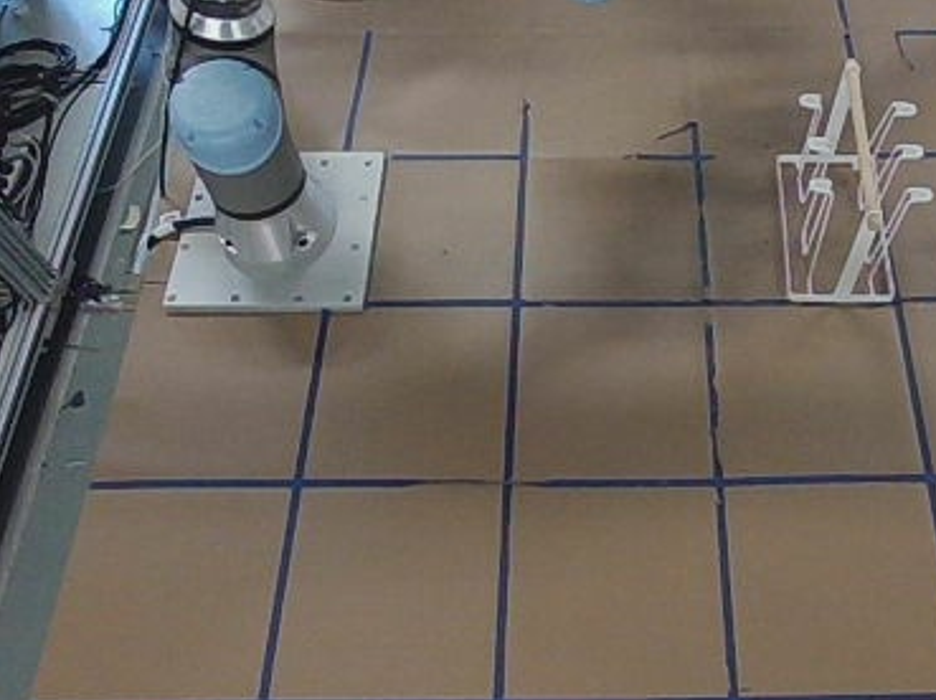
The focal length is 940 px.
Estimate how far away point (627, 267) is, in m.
1.21
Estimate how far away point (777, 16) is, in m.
1.44
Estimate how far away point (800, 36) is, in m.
1.41
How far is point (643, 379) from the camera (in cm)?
112.5
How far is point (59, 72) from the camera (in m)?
2.28
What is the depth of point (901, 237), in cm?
122.1
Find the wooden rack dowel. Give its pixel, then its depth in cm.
(871, 201), 102.1 cm
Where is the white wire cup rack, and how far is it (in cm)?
(840, 219), 123.2 cm
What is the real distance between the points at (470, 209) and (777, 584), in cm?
62.4
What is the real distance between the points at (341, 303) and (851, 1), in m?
0.90
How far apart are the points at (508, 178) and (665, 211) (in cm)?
21.9
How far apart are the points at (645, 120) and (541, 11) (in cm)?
27.0
